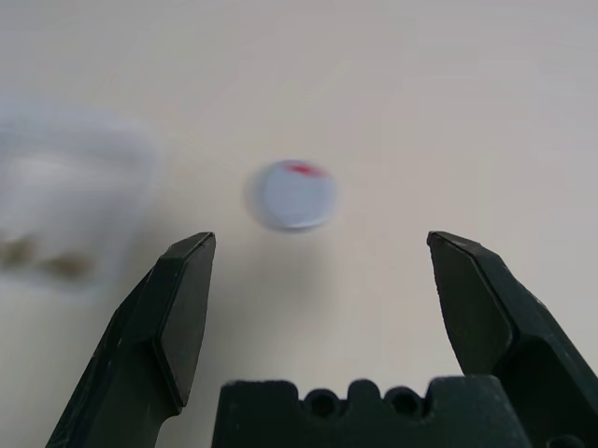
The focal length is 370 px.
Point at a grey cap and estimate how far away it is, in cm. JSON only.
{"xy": [295, 198], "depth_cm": 23.3}
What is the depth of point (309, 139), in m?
0.26
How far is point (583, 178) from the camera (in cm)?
24.7
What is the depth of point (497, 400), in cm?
5.9
